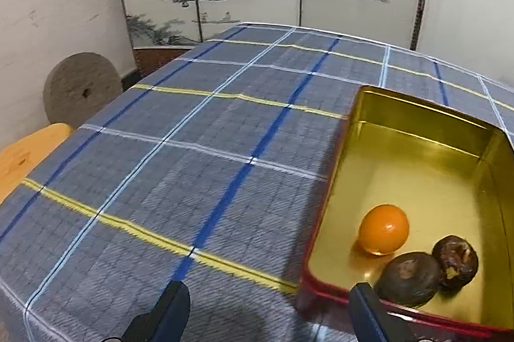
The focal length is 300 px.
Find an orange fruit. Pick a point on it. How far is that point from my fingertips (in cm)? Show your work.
Where the fingertips would meet: pixel (266, 284), depth ≈ 13.1 cm
Orange fruit: pixel (383, 229), depth ≈ 19.1 cm
Ahead = object depth - fingertip depth = 19.1 - 13.1 = 6.0 cm
Right of the fingertips ≈ 7.9 cm
Down from the fingertips ≈ -1.9 cm
Straight-line distance = √(ahead² + right² + down²) = √(6.0² + 7.9² + (-1.9)²) = 10.1 cm
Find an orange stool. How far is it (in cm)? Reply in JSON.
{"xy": [18, 165], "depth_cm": 55.4}
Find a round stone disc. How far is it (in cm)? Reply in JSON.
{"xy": [81, 87], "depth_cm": 122.8}
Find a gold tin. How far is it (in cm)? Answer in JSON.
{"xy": [505, 189], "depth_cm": 22.9}
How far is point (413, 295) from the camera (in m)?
0.16
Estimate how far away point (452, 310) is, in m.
0.18
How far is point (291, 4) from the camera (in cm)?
100.5
